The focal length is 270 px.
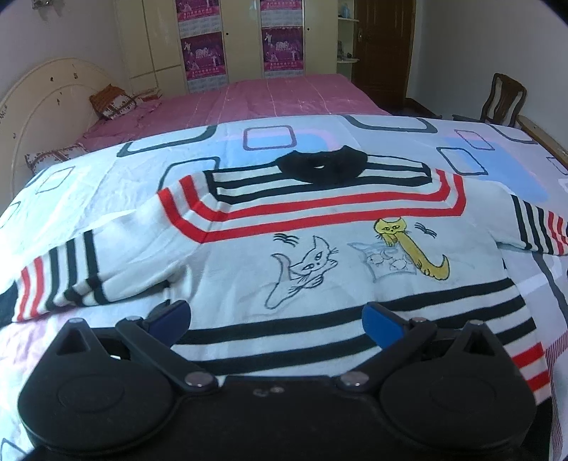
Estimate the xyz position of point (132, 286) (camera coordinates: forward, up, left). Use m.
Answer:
(0.256, -0.050, 0.160)

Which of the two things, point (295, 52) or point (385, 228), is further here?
point (295, 52)

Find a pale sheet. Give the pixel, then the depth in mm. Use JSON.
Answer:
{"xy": [123, 183], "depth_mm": 416}

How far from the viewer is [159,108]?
154.4 cm

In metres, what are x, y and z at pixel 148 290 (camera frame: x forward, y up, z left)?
(0.264, -0.055, 0.143)

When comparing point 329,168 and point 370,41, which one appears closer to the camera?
point 329,168

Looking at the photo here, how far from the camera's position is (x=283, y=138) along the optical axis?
492 millimetres

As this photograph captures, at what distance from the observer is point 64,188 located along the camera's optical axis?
1.401 feet

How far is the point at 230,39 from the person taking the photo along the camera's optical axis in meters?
1.790

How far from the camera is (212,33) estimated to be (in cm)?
171.3

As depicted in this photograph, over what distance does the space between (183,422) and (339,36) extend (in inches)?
122.29

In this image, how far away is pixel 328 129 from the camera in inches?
20.37

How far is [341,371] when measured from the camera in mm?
198

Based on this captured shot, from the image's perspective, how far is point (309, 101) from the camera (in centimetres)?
126.3

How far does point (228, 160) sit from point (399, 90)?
3327 millimetres

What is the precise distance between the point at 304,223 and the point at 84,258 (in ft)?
1.001

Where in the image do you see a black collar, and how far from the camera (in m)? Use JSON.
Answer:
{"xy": [321, 166], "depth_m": 0.409}

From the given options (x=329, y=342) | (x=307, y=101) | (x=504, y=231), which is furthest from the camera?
(x=307, y=101)

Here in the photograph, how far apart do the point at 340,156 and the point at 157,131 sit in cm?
117.8
